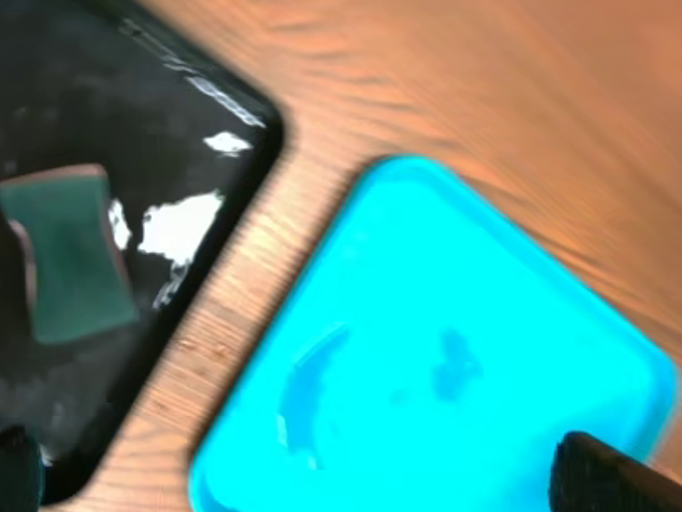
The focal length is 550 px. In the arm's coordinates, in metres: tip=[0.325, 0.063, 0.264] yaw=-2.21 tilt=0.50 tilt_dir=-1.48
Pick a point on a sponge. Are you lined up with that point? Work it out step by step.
Sponge: at (53, 201)
Where the gripper would land: (133, 262)
Gap right in the picture ≈ -0.044 m
Gap up in the picture ≈ 0.038 m
Picture right, in the arm's axes = (cos(yaw), sin(yaw)) = (cos(-2.21), sin(-2.21)) = (-0.597, -0.803)
Picture up, in the arm's axes = (-sin(yaw), cos(yaw)) = (0.803, -0.597)
Move = gap right × picture right + gap up × picture up = -0.044 × (-0.597, -0.803) + 0.038 × (0.803, -0.597) = (0.057, 0.013) m
Target = tip + move = (0.325, 0.063) + (0.057, 0.013) = (0.382, 0.076) m
Distance to move = √(0.057² + 0.013²) = 0.058 m
Lined up (within 0.02 m)? 0.058 ≥ 0.02, so no
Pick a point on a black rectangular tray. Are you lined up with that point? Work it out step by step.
Black rectangular tray: at (42, 81)
Where the gripper would land: (133, 262)
Gap right in the picture ≈ -0.047 m
Gap up in the picture ≈ 0.107 m
Picture right, in the arm's axes = (cos(yaw), sin(yaw)) = (cos(-2.21), sin(-2.21)) = (-0.597, -0.803)
Picture up, in the arm's axes = (-sin(yaw), cos(yaw)) = (0.803, -0.597)
Move = gap right × picture right + gap up × picture up = -0.047 × (-0.597, -0.803) + 0.107 × (0.803, -0.597) = (0.114, -0.026) m
Target = tip + move = (0.325, 0.063) + (0.114, -0.026) = (0.439, 0.037) m
Distance to move = √(0.114² + (-0.026)²) = 0.117 m
Lined up (within 0.02 m)? 0.117 ≥ 0.02, so no
